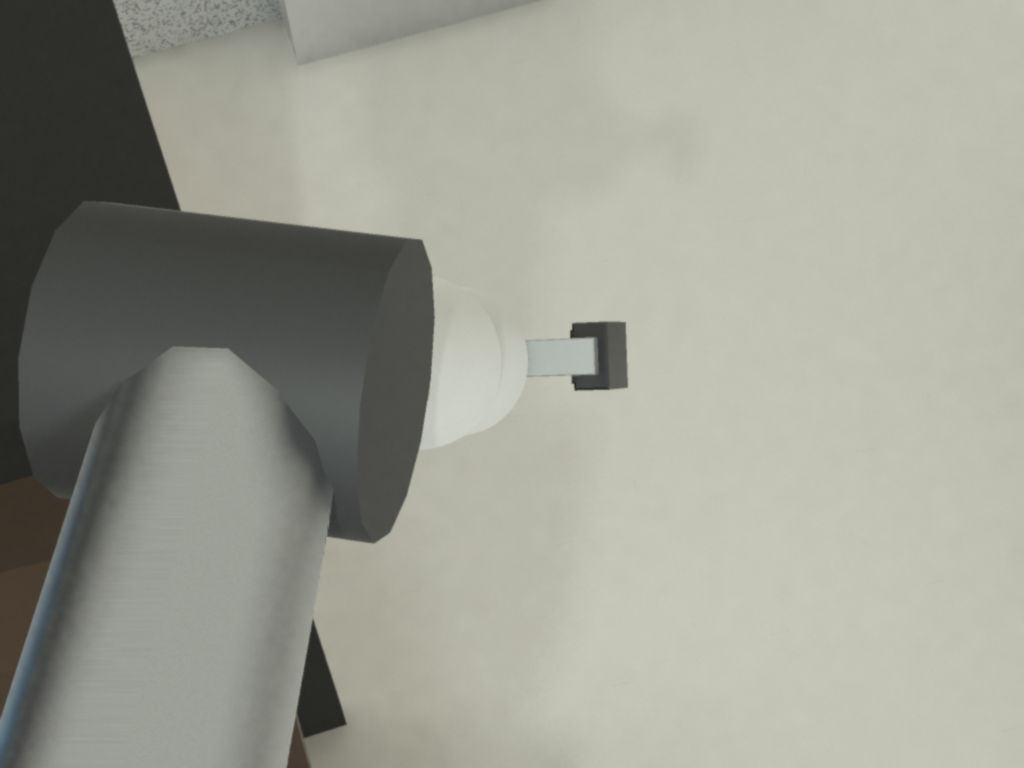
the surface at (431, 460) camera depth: 1.9 m
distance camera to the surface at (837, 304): 2.0 m
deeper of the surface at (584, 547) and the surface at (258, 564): The surface at (584, 547)
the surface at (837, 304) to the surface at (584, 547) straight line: 0.4 m
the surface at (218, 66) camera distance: 2.3 m
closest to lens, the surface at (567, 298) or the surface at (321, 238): The surface at (321, 238)
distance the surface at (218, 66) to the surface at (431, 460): 0.7 m
